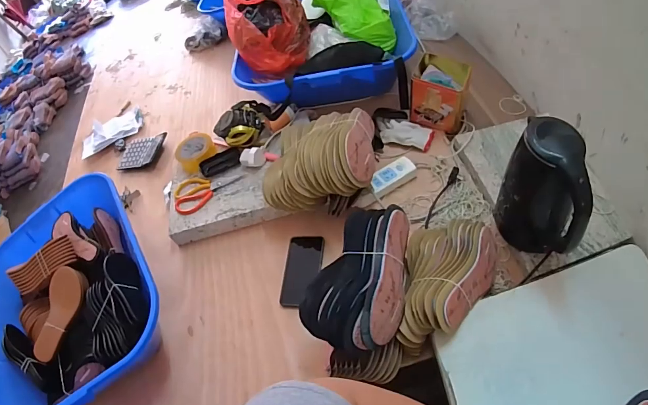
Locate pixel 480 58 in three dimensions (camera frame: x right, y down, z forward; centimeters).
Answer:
(50.6, -47.1, 118.5)

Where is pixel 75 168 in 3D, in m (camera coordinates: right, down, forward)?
(-0.868, -0.145, 1.242)

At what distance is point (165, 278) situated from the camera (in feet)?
3.00

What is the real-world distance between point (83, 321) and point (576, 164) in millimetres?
1031

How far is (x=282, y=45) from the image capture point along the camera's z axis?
3.520ft

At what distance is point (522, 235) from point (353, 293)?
365 millimetres

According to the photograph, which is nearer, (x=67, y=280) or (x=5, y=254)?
(x=67, y=280)

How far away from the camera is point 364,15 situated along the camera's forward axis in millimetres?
1111

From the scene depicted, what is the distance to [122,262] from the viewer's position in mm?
868

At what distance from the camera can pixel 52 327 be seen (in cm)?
72.6

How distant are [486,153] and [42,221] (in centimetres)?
116.4

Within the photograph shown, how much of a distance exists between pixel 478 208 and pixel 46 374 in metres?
1.05

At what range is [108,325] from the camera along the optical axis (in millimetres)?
727

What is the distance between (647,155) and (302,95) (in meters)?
0.82

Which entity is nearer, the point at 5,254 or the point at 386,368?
the point at 386,368

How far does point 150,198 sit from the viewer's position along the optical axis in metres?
1.08

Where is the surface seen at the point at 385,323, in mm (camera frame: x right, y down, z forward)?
(103, 192, 634)

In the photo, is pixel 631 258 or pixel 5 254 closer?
pixel 631 258

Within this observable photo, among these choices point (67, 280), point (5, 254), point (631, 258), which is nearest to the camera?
point (631, 258)

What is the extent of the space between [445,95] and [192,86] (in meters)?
0.88

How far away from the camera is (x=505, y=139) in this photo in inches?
36.06

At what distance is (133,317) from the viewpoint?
0.68 m

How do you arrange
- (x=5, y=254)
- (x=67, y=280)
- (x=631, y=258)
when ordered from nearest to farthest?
1. (x=631, y=258)
2. (x=67, y=280)
3. (x=5, y=254)
